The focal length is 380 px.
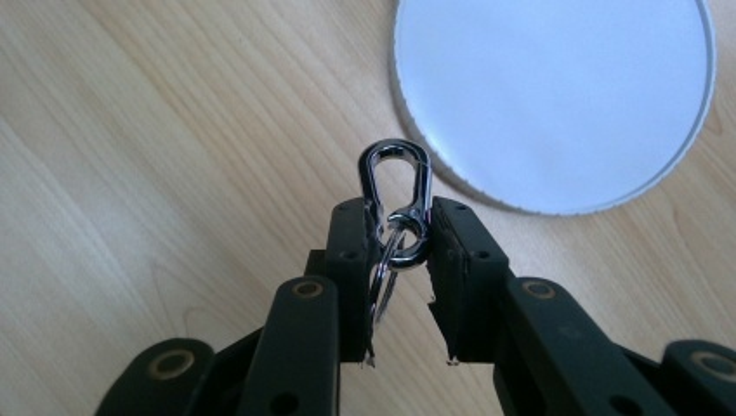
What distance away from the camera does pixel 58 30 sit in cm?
18.9

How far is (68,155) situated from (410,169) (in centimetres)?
17.3

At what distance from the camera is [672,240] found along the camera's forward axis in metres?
0.20

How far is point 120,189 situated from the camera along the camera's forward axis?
0.618ft

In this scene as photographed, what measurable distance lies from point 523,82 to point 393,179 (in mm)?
82

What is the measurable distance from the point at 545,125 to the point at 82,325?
0.25 m

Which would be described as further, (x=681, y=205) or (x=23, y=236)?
(x=681, y=205)

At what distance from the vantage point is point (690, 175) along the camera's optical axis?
0.21 metres

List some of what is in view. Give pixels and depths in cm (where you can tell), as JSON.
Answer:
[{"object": "round white base plate", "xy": [556, 96], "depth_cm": 19.1}, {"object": "silver carabiner keyring", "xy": [396, 198]}]

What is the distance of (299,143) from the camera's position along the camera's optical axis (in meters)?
0.20

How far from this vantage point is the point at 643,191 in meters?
0.19

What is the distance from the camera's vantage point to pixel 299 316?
63mm

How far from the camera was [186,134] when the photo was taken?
191mm

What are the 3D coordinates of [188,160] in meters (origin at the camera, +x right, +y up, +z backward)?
(-0.091, 0.024, -0.191)

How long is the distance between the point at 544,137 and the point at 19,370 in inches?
11.10

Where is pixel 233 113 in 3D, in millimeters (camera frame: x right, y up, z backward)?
(-69, 48, -193)
